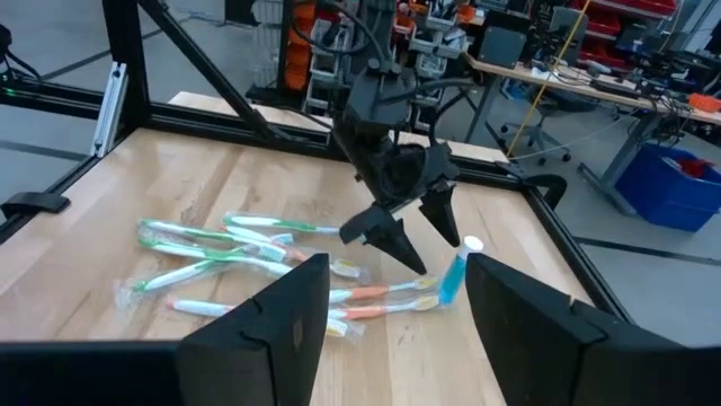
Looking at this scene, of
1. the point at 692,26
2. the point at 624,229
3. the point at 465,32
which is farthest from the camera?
the point at 692,26

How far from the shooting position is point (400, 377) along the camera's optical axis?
35.3cm

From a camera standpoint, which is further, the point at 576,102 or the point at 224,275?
the point at 576,102

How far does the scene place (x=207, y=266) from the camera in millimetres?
410

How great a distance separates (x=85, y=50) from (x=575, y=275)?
378.5 cm

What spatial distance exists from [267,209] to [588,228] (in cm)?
242.2

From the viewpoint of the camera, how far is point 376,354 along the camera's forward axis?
1.204 ft

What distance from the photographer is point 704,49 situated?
406.1 centimetres

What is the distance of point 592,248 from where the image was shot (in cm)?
214.4

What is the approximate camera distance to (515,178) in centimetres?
71.6

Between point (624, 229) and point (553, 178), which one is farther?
point (624, 229)

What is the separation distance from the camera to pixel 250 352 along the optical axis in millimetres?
52

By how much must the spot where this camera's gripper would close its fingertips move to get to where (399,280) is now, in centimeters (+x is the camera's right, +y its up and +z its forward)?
(3.6, -7.6, 34.9)

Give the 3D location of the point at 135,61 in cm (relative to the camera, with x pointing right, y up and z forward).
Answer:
(-35.5, 22.4, 56.4)

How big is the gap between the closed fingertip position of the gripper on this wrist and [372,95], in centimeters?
28.3

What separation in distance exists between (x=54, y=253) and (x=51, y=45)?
3561 mm

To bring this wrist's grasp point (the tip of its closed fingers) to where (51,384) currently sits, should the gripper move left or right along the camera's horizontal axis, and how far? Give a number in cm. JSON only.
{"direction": "left", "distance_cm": 4.1}

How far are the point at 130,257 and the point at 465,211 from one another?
0.49 m

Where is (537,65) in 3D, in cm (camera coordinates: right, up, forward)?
(108.3, 85.5, 222.6)

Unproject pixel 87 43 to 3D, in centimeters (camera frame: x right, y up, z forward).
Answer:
(-233.6, 136.9, 305.4)

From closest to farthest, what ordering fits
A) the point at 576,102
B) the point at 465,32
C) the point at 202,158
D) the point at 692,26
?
the point at 202,158, the point at 465,32, the point at 576,102, the point at 692,26

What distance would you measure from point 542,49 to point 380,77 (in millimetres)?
2433

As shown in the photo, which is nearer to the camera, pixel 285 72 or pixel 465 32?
pixel 465 32

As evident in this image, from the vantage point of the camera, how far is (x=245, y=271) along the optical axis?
41.9cm

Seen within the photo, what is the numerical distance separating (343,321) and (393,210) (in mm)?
137

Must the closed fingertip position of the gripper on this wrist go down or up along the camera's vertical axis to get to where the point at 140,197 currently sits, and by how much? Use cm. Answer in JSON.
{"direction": "up", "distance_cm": 2.8}

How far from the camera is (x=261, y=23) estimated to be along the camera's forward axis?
2.42 metres
